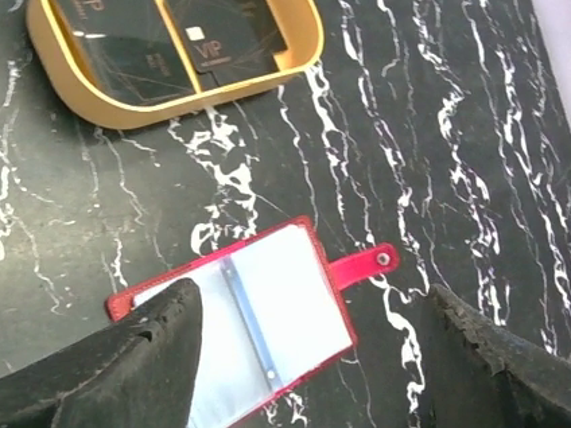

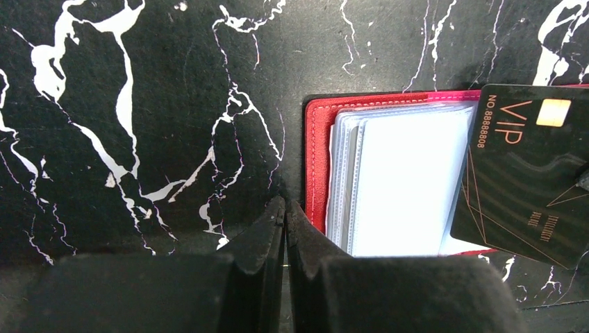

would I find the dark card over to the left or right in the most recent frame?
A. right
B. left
A.
